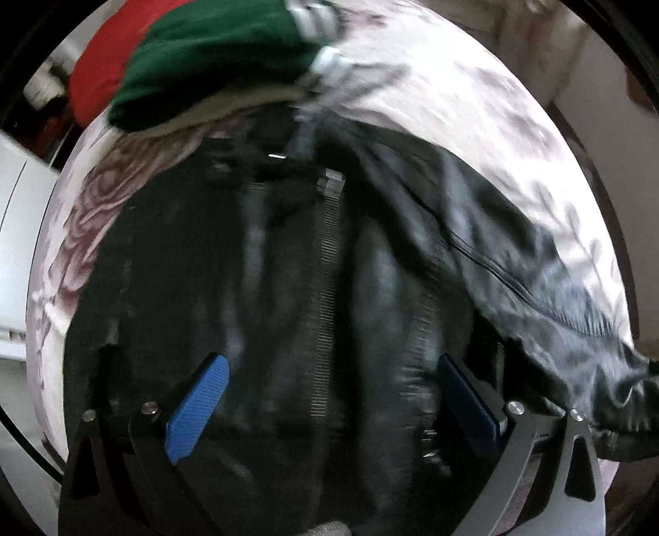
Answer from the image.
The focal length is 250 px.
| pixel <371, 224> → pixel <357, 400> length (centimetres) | 12.7 |
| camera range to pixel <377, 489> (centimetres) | 13.6 |
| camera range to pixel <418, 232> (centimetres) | 17.7 |
